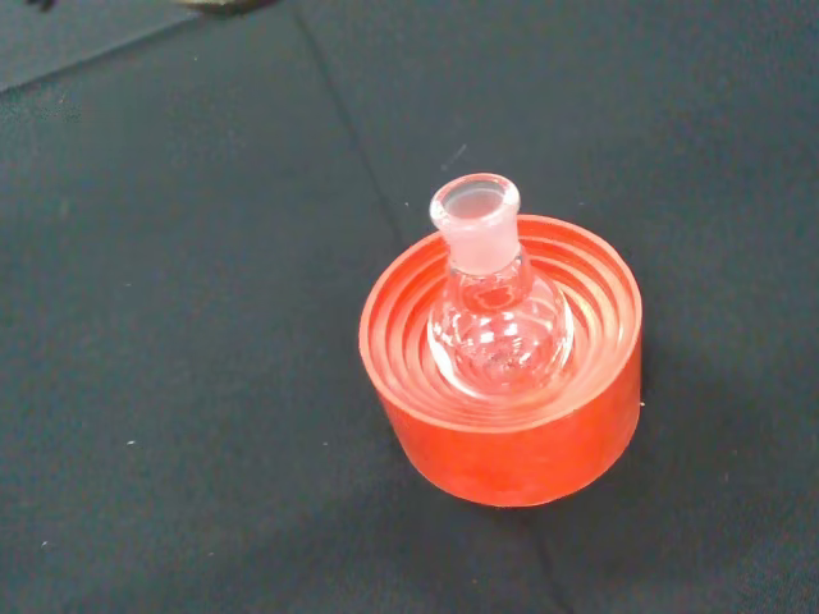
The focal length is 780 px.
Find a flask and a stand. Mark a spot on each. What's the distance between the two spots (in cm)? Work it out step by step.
Flask: at (498, 320), depth ≈ 25.2 cm
Stand: at (511, 430), depth ≈ 23.3 cm
Gap across the image ≈ 3.3 cm
Depth gap = 25.2 - 23.3 = 1.9 cm
Total distance = √(gap across the image² + depth gap²) = √(3.3² + 1.9²) = 3.8 cm
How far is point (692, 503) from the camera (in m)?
0.261
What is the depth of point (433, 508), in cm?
27.7
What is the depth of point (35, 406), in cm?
34.1
